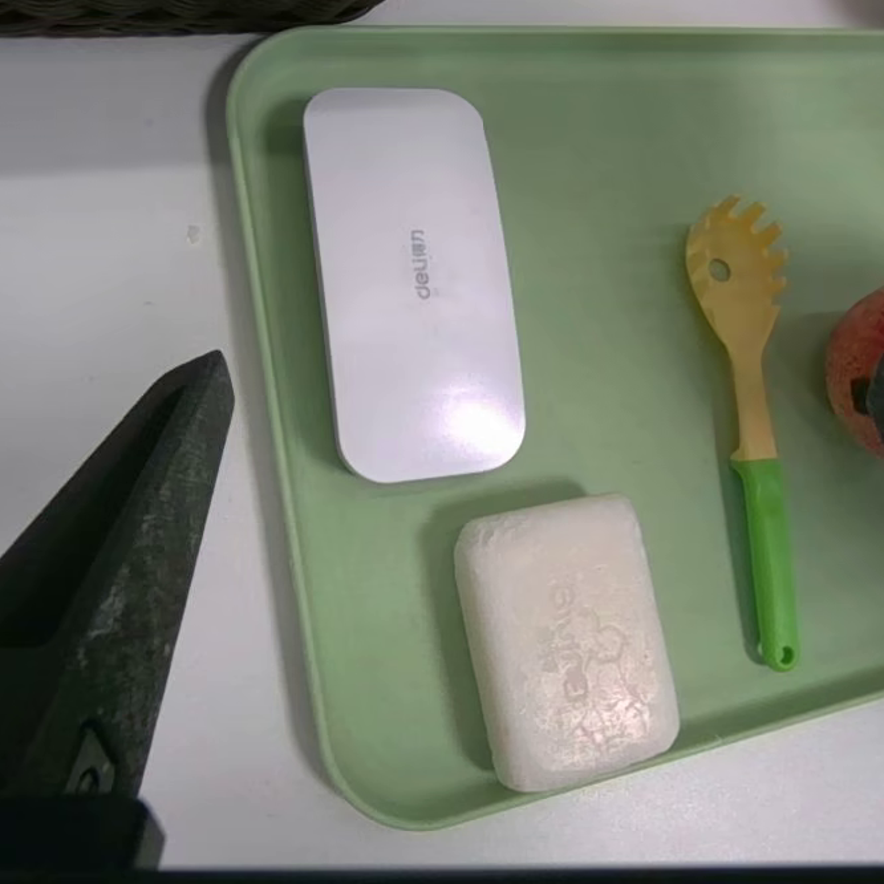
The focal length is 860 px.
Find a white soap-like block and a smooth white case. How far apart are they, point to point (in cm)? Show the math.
White soap-like block: pixel (551, 560), depth ≈ 27.1 cm
Smooth white case: pixel (421, 335), depth ≈ 26.9 cm
Gap in the image plane ≈ 8.2 cm
Depth gap = 27.1 - 26.9 = 0.2 cm
Distance = √(gap in the image plane² + depth gap²) = √(8.2² + 0.2²) = 8.2 cm
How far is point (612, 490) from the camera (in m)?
0.31
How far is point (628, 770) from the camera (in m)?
0.28
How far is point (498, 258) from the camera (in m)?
0.28
